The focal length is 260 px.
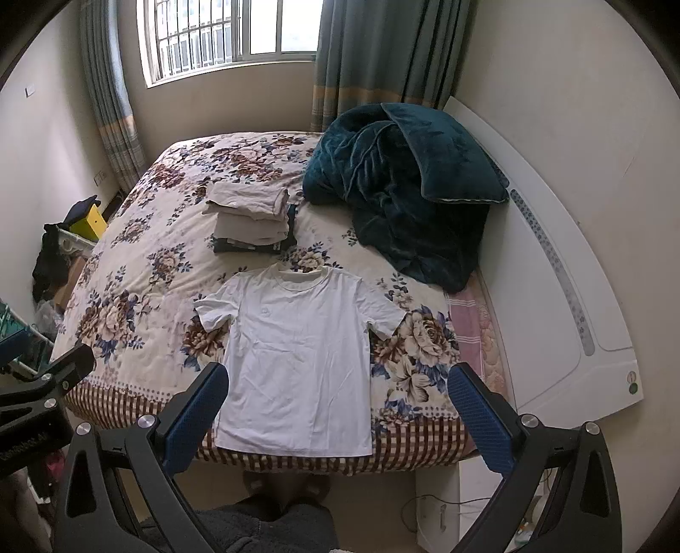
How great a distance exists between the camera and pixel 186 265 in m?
0.958

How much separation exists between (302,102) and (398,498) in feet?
8.581

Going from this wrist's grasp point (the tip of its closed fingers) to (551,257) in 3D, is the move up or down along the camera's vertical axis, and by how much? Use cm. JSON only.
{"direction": "up", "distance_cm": 14.9}

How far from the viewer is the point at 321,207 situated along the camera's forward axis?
120.8 cm

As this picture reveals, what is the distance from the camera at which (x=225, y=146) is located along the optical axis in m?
1.503

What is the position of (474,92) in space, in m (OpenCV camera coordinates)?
(0.869, -1.236, 1.116)

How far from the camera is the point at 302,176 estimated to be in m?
1.312

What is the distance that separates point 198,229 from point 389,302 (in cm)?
90.7

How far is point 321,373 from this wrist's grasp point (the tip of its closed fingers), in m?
0.684

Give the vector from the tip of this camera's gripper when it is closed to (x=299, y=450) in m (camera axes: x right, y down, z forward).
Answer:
(-0.105, 0.422, 0.506)

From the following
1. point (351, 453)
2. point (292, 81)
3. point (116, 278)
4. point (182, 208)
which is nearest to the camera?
point (351, 453)

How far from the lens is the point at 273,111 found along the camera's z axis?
169.8cm

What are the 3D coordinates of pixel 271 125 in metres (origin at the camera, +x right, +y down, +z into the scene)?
(-0.531, -1.352, 1.808)

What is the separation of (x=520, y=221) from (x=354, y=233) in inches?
29.01

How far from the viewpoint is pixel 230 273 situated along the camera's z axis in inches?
37.66

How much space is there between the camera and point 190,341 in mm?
786

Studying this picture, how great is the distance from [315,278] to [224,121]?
5.896 feet

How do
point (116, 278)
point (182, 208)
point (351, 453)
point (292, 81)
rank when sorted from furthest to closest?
point (292, 81), point (182, 208), point (116, 278), point (351, 453)

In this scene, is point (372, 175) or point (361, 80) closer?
point (372, 175)

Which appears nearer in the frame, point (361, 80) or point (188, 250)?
point (188, 250)

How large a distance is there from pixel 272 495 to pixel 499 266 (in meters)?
1.443

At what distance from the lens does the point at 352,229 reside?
114.1 cm

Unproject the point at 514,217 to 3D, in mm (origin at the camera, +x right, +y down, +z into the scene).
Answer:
(762, -305, 894)

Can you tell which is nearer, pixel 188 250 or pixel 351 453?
pixel 351 453

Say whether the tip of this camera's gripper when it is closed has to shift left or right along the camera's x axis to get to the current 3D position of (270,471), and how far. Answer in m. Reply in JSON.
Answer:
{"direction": "left", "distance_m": 0.207}

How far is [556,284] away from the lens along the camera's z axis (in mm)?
664

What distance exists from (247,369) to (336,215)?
0.780 meters
